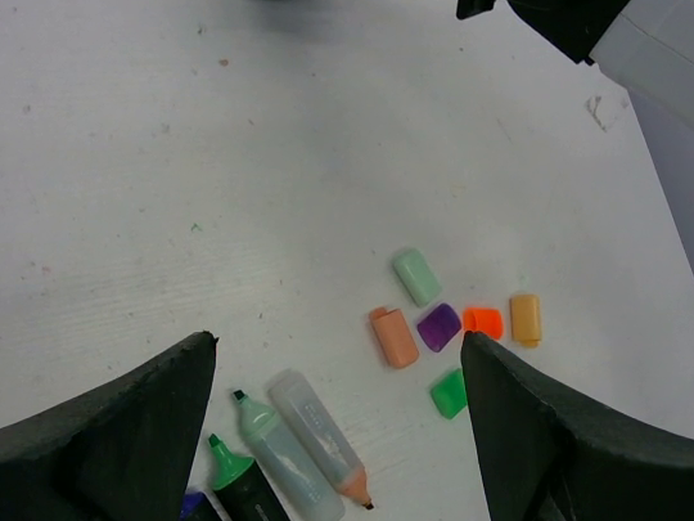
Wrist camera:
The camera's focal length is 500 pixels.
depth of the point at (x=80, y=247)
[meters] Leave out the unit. 0.289
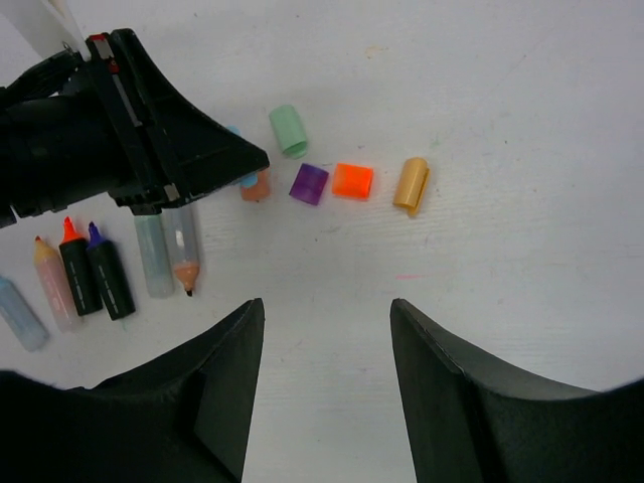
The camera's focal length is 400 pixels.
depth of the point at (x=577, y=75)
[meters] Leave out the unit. 0.309
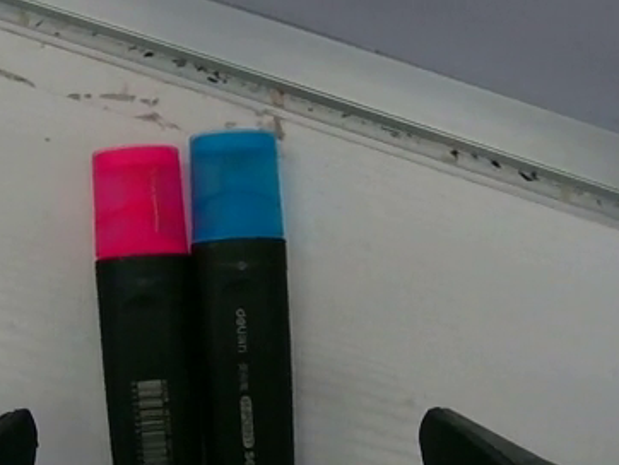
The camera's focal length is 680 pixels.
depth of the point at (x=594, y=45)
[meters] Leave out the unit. 0.211
